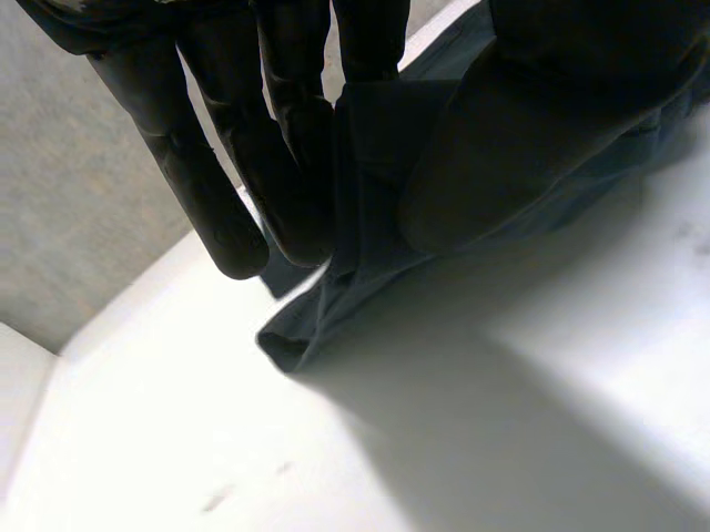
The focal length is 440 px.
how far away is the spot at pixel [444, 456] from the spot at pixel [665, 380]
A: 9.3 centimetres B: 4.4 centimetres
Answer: A
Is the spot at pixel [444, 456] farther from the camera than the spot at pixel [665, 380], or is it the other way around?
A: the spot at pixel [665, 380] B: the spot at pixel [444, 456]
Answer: B
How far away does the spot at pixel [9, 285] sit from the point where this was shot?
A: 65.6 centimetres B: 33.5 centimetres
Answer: A
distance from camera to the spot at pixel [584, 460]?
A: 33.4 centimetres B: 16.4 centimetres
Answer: B
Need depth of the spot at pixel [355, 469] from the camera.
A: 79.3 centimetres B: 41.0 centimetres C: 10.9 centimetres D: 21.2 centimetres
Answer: D
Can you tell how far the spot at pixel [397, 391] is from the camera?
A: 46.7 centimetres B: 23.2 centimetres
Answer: B
